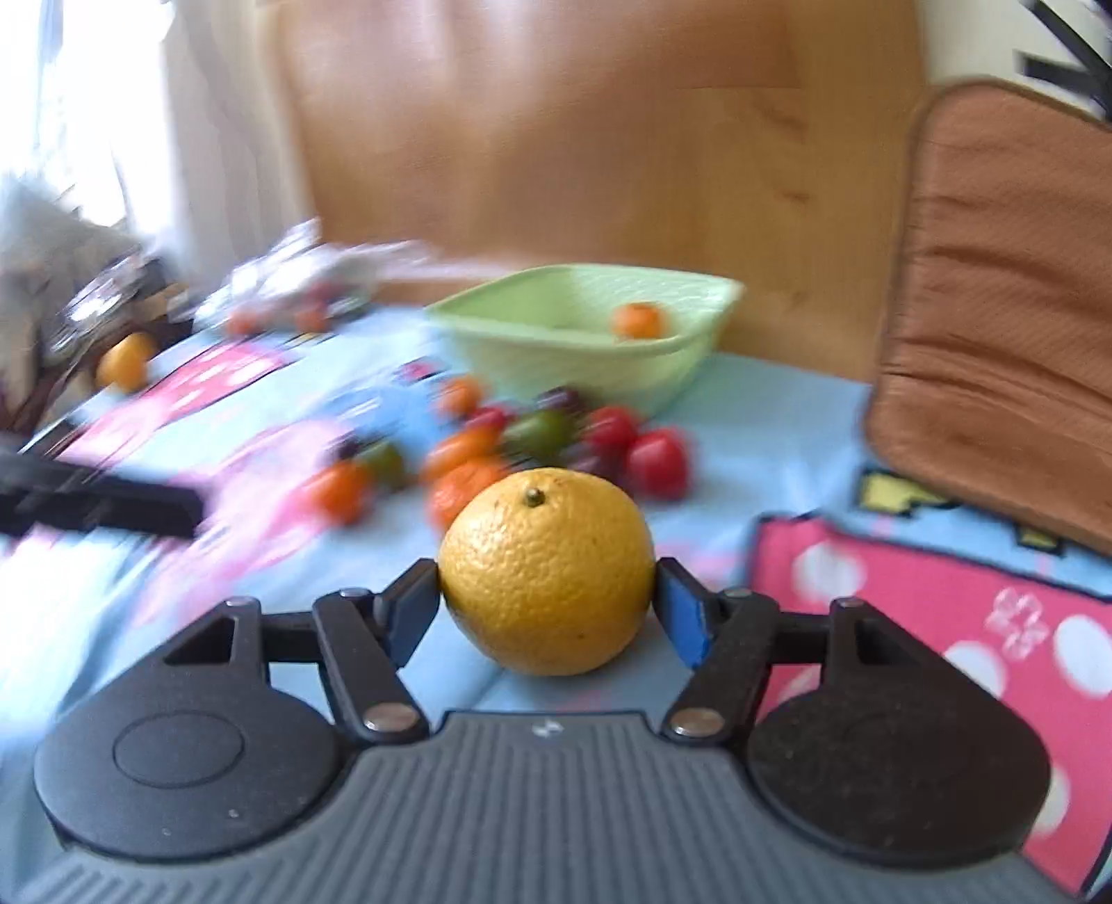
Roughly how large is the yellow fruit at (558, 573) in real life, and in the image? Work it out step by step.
Actual size ≈ 5.2 cm
Edge pixels: (439, 552), (651, 591)
Size in the image = √((651 - 439)² + (591 - 552)²) = 216 px
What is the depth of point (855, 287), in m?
0.301
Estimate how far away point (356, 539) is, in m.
0.211
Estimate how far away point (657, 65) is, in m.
0.282
